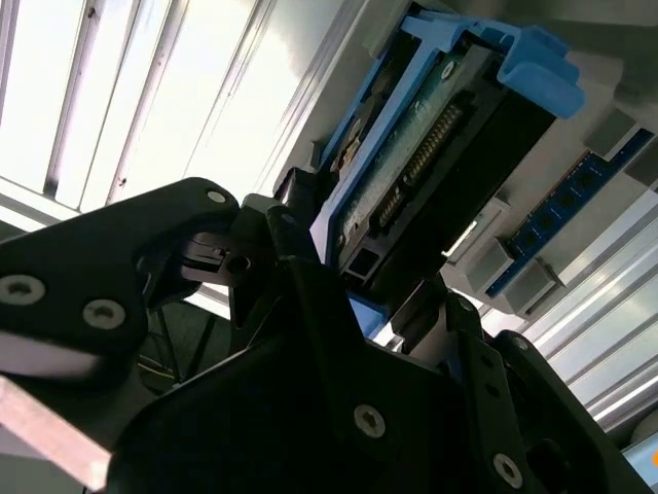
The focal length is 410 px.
depth of the point at column 632, row 453

around 357 millimetres

Which has the lower depth value, the point at column 483, row 446 or the point at column 184, row 219?

the point at column 483, row 446

how much farther is the point at column 95, row 155 compared to the point at column 321, row 321

around 184 millimetres

What's the straight distance from the point at column 321, row 321 over to the point at column 184, row 219?

around 38 millimetres

Estimate the real-world distance between the point at column 483, row 446 and the point at column 477, row 86.

around 73 millimetres

I need the actual distance from the point at column 95, row 155 to the point at column 632, row 453, not the on-screen one.

around 494 millimetres

Tell me the distance from the viewpoint to the point at column 477, row 86.

around 90 millimetres

